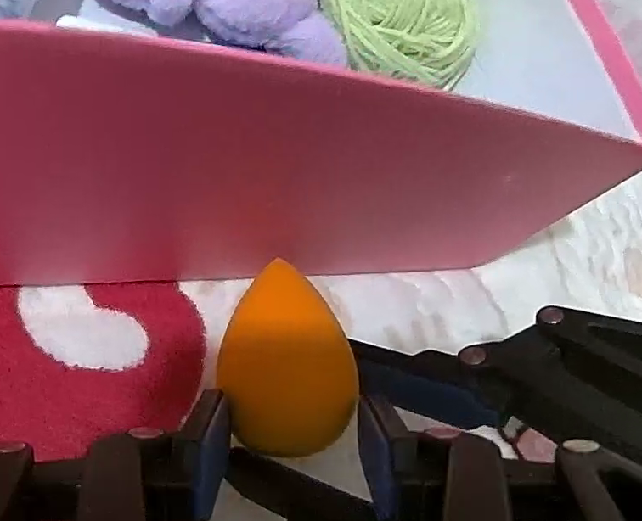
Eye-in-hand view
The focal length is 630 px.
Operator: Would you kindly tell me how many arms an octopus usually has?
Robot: An octopus usually has eight arms.
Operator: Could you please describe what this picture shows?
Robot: A black robotic gripper is around an orange teardrop-shaped sponge, next to an open pink box holding fluffy purple and stringy light green items.
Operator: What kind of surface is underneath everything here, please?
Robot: A white and red patterned fabric
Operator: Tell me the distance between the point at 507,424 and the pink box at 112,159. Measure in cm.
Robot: About 13.2 centimetres
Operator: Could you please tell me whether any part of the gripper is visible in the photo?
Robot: Yes, its black jaws can be seen near the bottom.
